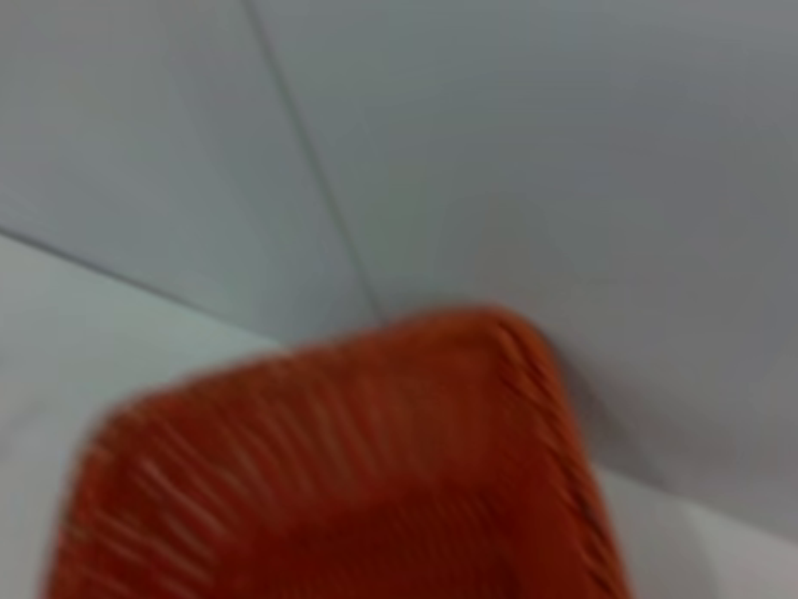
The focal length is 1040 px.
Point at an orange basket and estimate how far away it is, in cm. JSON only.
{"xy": [356, 522], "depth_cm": 52.3}
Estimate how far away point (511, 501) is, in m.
0.490
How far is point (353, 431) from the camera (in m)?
0.498
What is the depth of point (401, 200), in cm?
43.1
